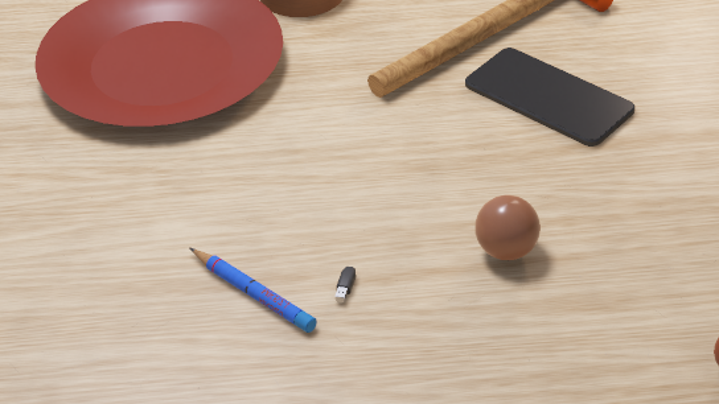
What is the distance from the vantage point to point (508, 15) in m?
1.545

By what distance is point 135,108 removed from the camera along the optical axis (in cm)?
147.6

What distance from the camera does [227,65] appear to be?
152.8 cm

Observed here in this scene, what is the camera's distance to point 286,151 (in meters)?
1.428

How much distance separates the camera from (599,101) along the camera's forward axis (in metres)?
1.451

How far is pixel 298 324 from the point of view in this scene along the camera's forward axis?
1.248m

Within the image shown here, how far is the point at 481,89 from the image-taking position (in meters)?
1.474

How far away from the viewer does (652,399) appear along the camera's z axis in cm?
118.2

